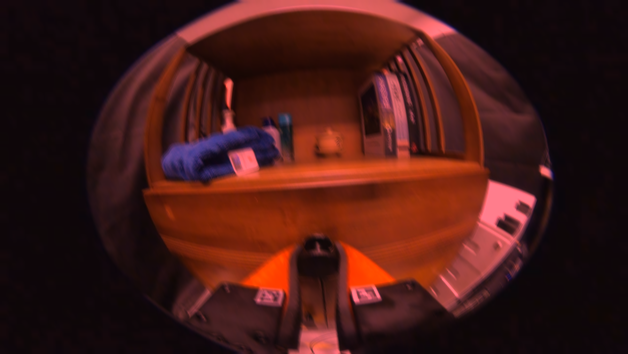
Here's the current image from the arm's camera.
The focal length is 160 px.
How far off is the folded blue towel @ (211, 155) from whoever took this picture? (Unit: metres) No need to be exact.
0.16 meters from the camera.
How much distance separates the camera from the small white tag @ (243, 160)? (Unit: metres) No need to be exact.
The camera is 0.21 meters from the small white tag @ (243, 160).
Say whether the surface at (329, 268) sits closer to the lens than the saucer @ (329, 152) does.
yep
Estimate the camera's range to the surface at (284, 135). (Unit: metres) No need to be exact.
It's roughly 0.42 meters from the lens.
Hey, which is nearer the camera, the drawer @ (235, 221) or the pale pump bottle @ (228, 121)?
That would be the drawer.
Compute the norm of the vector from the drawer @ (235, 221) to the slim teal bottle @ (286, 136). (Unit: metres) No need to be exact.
About 0.33 meters.
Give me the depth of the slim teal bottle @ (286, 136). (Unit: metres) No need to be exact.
I'd say 0.42 meters.
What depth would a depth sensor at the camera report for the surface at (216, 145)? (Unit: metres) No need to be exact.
It's 0.16 meters away.
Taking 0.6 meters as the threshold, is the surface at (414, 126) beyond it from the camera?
nope
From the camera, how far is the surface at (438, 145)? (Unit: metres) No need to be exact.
It's about 0.27 meters away.
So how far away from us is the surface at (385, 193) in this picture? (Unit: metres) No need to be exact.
0.16 meters from the camera.
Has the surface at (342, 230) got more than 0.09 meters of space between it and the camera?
yep
